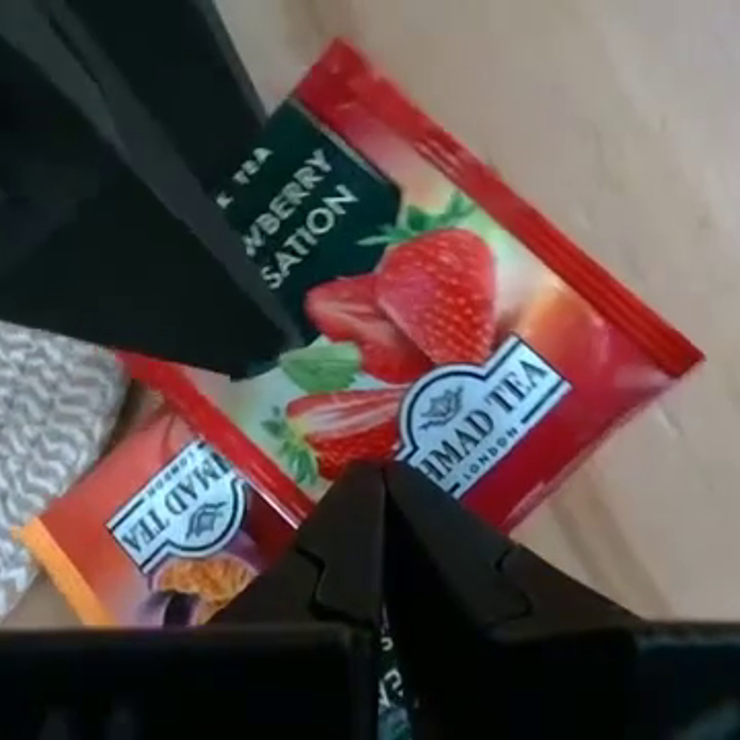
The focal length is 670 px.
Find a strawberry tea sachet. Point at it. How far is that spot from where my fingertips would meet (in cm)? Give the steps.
Where the fingertips would meet: at (390, 482), depth ≈ 10.9 cm
Strawberry tea sachet: at (484, 356), depth ≈ 10.5 cm
Ahead = object depth - fingertip depth = 10.5 - 10.9 = -0.4 cm
Right of the fingertips ≈ 1.4 cm
Down from the fingertips ≈ -2.0 cm
Straight-line distance = sqrt(ahead^2 + right^2 + down^2) = sqrt((-0.4)^2 + 1.4^2 + (-2.0)^2) = 2.5 cm
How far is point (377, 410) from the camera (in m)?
0.109
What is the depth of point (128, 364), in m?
0.125
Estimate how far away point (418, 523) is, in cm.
8.0
